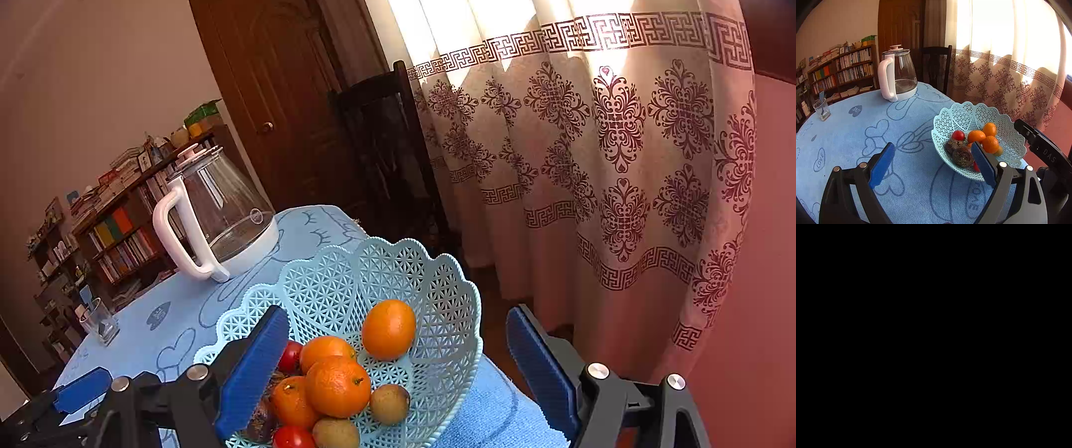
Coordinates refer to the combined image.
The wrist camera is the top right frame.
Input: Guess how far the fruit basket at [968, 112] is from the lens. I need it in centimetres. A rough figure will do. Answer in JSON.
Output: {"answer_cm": 28}
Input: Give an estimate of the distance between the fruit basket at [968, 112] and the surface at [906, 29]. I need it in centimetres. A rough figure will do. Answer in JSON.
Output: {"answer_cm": 192}
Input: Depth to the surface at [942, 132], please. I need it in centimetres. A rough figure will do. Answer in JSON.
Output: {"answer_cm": 23}
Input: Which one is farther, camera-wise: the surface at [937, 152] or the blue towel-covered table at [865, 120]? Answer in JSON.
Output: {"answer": "blue towel-covered table at [865, 120]"}
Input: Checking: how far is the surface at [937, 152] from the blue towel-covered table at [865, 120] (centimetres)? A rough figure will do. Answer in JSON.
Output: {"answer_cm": 26}
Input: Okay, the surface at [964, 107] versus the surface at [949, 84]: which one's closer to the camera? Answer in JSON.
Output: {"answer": "surface at [964, 107]"}
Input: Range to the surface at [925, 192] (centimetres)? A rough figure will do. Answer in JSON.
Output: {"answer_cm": 14}
